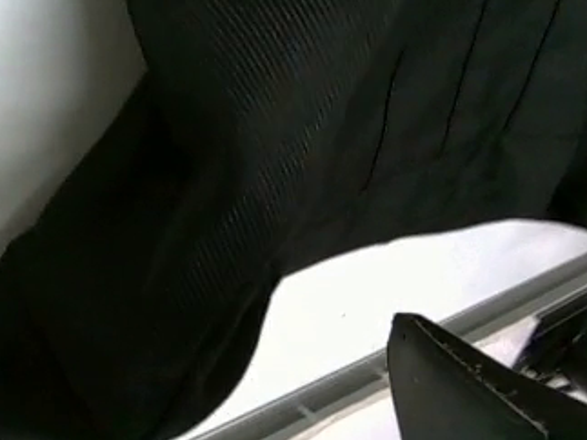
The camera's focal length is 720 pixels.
Compute the norm of the vector from the spot at pixel (286, 277) to the spot at pixel (195, 215). Give it in millimetres.
=> Approx. 102 millimeters
Any clothing in view?
=> Yes
What is the Euclidean distance between the spot at pixel (489, 200) and the spot at pixel (258, 253) (millimetres)?
=> Approx. 182 millimeters
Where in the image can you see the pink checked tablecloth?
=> Not found
